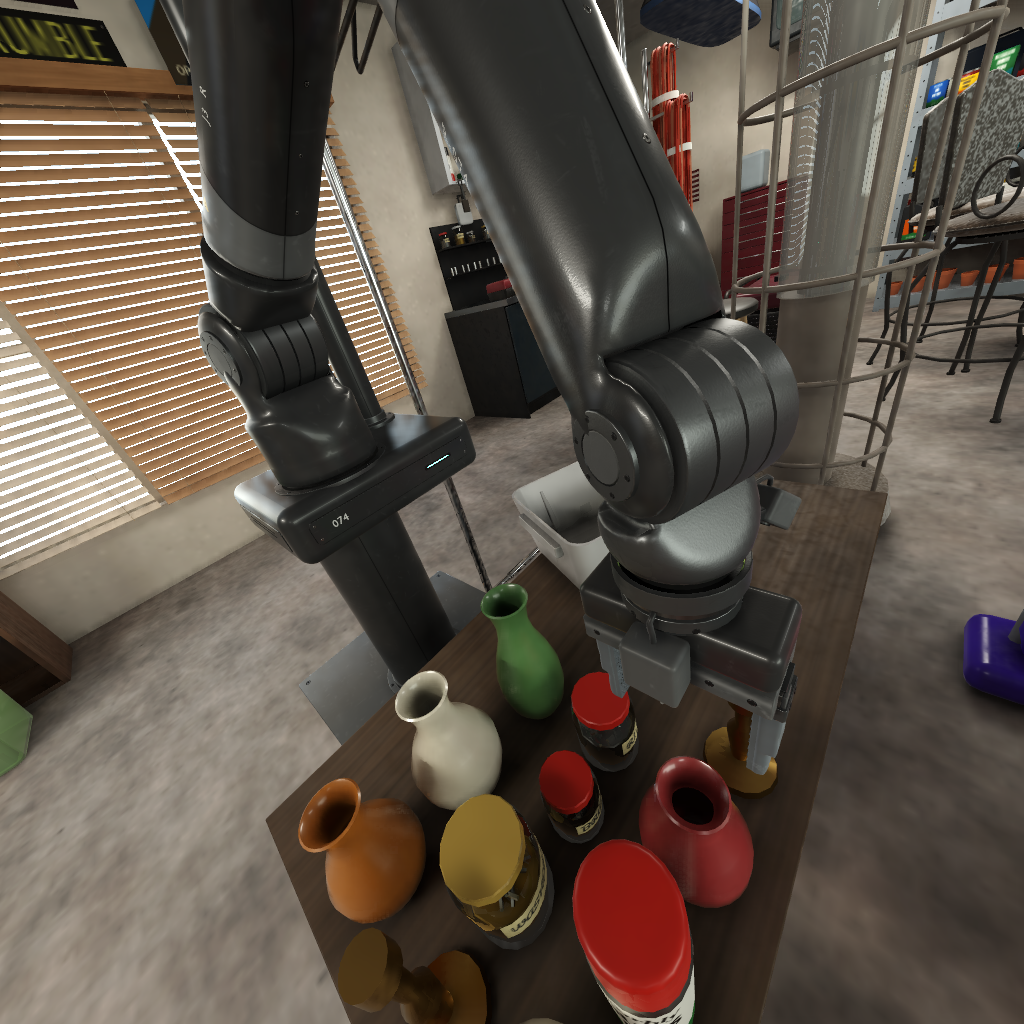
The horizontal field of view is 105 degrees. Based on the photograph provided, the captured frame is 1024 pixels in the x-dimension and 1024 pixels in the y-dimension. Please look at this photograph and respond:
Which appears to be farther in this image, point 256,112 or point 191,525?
point 191,525

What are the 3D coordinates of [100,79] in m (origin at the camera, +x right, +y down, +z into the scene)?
(-1.733, -1.821, 1.645)

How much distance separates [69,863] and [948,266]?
236.52 inches

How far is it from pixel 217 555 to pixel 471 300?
2643 mm

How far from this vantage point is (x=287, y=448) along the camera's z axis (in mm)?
518

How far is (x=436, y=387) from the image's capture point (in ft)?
10.511

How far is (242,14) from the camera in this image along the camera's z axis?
24.7 centimetres

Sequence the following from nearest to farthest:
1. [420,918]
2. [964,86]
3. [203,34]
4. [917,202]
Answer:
[203,34] → [420,918] → [917,202] → [964,86]

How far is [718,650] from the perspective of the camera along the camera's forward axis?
0.641ft

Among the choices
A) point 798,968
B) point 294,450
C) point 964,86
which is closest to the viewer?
point 294,450

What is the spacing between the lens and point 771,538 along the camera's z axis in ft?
2.277

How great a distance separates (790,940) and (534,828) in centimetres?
59.0

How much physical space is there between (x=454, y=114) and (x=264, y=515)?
1.740ft

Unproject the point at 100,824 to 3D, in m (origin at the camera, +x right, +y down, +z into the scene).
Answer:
(-1.157, 0.879, 1.099)

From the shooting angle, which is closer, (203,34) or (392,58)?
(203,34)

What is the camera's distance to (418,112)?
258.5 cm

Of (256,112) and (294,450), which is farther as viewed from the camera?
(294,450)

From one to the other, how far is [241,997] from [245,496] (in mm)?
949

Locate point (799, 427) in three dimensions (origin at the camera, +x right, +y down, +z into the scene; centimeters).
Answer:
(91.2, -26.8, 123.9)

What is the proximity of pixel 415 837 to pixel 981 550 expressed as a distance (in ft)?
5.436

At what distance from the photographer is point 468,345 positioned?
312.5 cm

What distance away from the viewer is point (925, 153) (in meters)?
1.901

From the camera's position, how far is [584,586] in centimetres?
24.7
